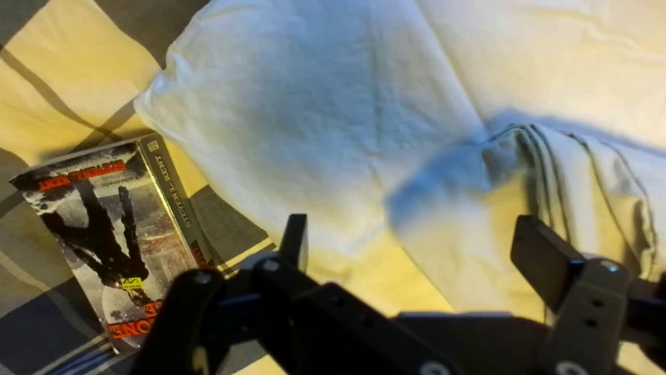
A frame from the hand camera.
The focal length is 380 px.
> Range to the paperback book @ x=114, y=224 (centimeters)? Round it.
29 cm.
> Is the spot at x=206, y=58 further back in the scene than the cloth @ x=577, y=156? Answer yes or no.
Yes.
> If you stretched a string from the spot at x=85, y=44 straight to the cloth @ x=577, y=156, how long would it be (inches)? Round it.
12 in.
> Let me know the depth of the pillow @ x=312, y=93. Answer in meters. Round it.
0.21 m.
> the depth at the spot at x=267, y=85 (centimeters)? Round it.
21 cm.
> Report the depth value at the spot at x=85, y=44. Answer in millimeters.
256 mm.
